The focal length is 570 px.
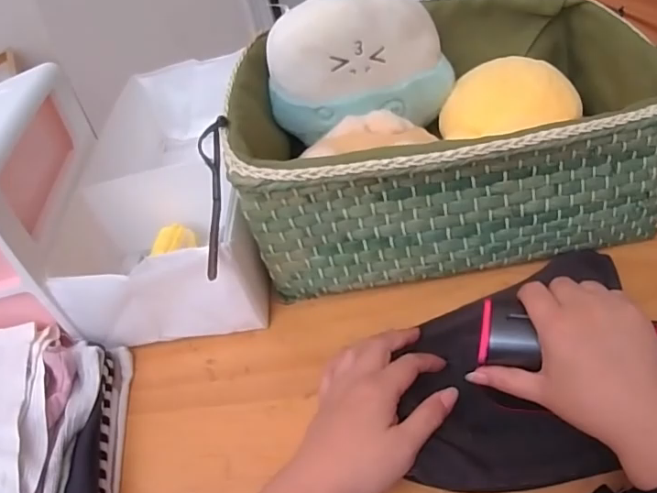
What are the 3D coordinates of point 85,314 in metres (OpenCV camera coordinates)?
(-0.237, 0.063, 0.509)

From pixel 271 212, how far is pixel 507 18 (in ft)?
1.247

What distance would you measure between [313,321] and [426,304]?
0.352 feet

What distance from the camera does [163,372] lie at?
52.8 cm

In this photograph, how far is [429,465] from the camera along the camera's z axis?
1.218ft

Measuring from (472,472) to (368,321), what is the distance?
0.187 meters

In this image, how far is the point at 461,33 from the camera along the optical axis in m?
0.611

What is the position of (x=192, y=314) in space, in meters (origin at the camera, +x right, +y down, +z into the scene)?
(-0.126, 0.061, 0.507)

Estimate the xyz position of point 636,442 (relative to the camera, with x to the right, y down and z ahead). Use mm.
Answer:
(187, 121, 294)

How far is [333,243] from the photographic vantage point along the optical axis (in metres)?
0.485

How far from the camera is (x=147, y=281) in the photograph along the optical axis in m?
0.478

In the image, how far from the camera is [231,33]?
1.512 meters

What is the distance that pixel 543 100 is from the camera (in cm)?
52.5

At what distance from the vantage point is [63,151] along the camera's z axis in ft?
1.941

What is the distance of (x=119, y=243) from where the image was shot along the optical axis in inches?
25.57
